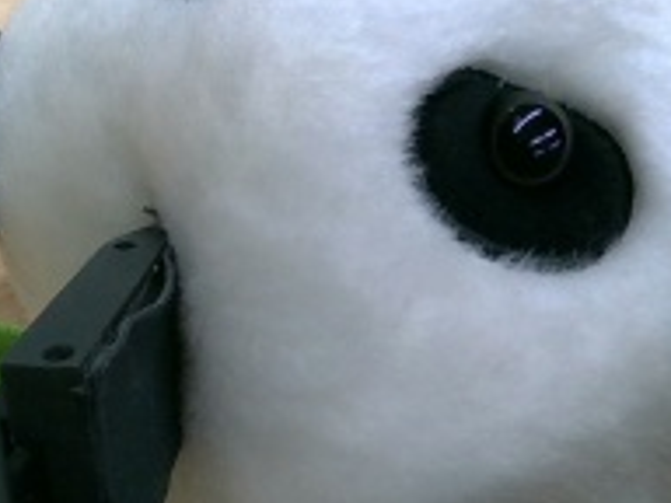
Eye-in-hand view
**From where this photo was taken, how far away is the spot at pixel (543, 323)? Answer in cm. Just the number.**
7.7

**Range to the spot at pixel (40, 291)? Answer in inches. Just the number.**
4.5

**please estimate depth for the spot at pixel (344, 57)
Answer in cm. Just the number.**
8.7

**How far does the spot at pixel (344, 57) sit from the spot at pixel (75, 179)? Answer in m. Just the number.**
0.040

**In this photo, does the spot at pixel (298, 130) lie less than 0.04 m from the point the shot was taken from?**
No

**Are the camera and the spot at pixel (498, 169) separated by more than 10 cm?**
No

